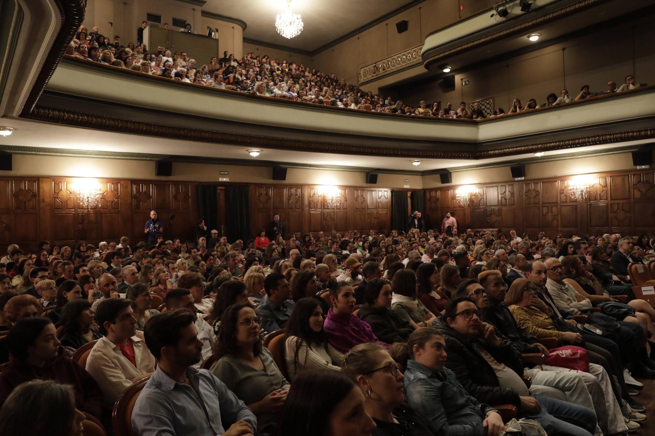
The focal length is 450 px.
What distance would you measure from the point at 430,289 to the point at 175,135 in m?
5.56

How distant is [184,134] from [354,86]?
29.8 ft

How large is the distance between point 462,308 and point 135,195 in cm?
953

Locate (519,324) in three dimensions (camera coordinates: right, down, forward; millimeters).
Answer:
(1476, 825, 3501)

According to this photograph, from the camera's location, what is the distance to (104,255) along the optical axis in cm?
669

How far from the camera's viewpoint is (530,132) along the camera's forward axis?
1073 centimetres

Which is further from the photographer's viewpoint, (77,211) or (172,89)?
(77,211)

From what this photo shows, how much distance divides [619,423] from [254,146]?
7846mm

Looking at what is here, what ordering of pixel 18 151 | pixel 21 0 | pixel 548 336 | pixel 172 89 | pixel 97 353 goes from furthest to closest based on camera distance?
pixel 18 151
pixel 172 89
pixel 548 336
pixel 21 0
pixel 97 353

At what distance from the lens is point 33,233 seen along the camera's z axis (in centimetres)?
939

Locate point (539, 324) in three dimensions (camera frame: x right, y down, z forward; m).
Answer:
(1.65, 0.83, 3.55)

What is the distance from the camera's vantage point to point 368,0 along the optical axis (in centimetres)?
1440

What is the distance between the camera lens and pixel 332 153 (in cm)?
1030

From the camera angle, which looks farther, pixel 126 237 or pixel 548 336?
pixel 126 237

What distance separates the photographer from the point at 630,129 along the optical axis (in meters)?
9.38

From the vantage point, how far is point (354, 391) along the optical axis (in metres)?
1.12

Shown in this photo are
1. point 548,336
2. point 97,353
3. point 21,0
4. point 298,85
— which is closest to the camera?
point 97,353

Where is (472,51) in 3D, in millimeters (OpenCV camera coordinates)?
(3872, -4473, 12159)

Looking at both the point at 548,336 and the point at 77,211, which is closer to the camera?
the point at 548,336

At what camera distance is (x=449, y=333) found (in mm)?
2627

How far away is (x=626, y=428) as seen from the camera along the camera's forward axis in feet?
9.00

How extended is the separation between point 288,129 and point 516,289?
262 inches

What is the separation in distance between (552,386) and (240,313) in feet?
6.70
